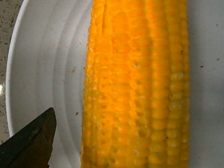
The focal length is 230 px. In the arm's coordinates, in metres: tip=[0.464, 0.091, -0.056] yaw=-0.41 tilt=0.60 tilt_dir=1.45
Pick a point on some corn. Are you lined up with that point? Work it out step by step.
Corn: pixel (139, 53)
Spot straight below the gripper: (145, 113)
Gap right in the image ≈ 0.000 m
Gap up in the image ≈ 0.025 m
Image right, in the arm's axes = (cos(yaw), sin(yaw)) = (cos(-0.41), sin(-0.41)) = (0.917, -0.399)
Image up, in the arm's axes = (-sin(yaw), cos(yaw)) = (0.399, 0.917)
Move = gap right × image right + gap up × image up = 0.000 × (0.917, -0.399) + 0.025 × (0.399, 0.917) = (0.010, 0.023) m
Goal = tip + move = (0.464, 0.091) + (0.010, 0.023) = (0.474, 0.114) m
Distance to move = √(0.010² + 0.023²) = 0.025 m
Lined up (within 0.02 m)? 0.025 ≥ 0.02, so no
